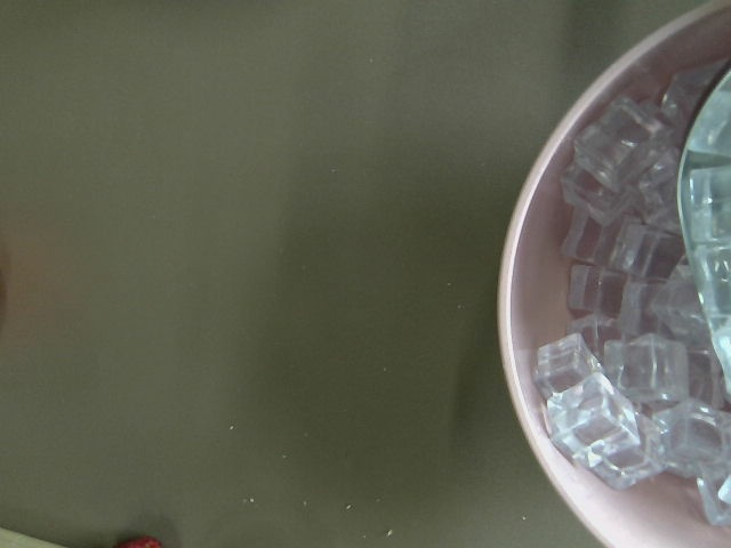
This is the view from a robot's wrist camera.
**Tell me the distance from the viewpoint to the point at (x=555, y=122). Measure in millimetres. Tell me briefly.**
Roughly 258 mm.

**How big is the depth gap between the point at (x=522, y=138) and the point at (x=681, y=175) in millimetres? Answer in a sentence.**
It's 98 mm deeper.

**Check: the point at (x=422, y=462) nearer than 200 mm to camera?**
no

**I want the one farther from the camera, the point at (x=621, y=328) or the point at (x=448, y=488). Tell me briefly.**
Farther: the point at (x=448, y=488)

**What's the distance from my viewpoint to the point at (x=559, y=337) in millimetres? Answer in a sentence.**
It's 237 mm away.

